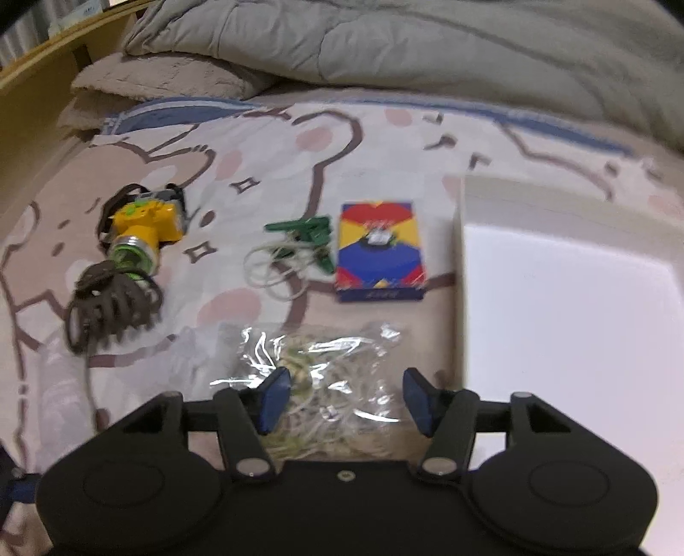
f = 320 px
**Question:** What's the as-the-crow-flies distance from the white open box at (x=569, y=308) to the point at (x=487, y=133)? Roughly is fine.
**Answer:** 0.23 m

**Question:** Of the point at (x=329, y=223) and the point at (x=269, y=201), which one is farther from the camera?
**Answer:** The point at (x=269, y=201)

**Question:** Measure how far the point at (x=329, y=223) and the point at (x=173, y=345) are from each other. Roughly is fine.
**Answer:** 0.15 m

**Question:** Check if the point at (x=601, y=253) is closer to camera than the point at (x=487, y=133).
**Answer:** Yep

